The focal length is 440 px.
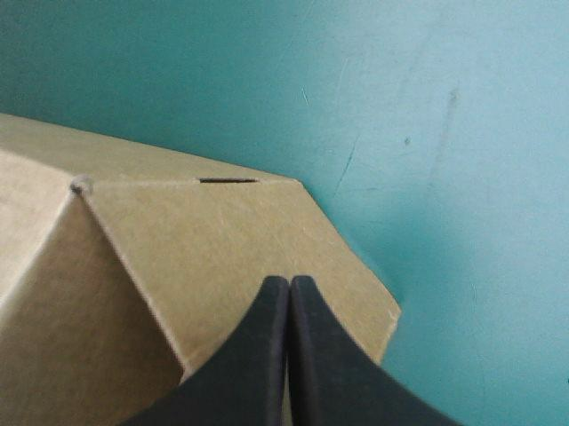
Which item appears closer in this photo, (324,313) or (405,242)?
(324,313)

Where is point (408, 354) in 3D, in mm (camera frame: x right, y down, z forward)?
(78, 102, 277)

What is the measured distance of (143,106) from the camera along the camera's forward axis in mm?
334

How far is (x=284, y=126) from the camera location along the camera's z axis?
11.96 inches

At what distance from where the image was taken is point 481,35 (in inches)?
10.67

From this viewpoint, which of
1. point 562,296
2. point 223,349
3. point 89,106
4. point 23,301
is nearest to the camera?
point 223,349

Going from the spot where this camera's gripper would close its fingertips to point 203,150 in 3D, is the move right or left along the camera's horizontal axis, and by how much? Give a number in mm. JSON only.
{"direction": "left", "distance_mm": 60}

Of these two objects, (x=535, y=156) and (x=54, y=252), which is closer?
(x=54, y=252)

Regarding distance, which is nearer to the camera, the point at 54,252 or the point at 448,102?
the point at 54,252

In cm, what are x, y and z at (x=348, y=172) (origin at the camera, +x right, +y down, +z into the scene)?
(4.3, -1.3, 29.1)

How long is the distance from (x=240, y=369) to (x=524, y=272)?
0.24 m

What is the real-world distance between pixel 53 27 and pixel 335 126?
24.6cm

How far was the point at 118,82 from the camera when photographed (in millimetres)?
340

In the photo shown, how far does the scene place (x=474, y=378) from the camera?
266 mm

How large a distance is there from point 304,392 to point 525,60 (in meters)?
0.26

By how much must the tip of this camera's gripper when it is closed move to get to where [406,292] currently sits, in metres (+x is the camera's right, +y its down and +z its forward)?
(0.076, 0.031, 0.156)

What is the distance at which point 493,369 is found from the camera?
264 mm

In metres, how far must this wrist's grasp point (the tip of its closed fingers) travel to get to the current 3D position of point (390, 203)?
0.18

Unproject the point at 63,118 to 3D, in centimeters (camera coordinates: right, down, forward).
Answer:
(-17.5, -5.9, 35.3)

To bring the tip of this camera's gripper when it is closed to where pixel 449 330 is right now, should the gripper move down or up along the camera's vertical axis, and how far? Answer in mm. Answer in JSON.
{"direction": "down", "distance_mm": 53}

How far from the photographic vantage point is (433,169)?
27.6 cm

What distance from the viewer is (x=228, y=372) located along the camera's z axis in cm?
7.4

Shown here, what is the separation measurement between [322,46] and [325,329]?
245mm

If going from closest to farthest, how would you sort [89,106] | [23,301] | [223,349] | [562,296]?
[223,349]
[23,301]
[562,296]
[89,106]

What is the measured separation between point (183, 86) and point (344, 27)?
0.12 m

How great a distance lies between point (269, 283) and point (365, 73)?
0.699ft

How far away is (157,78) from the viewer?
331 mm
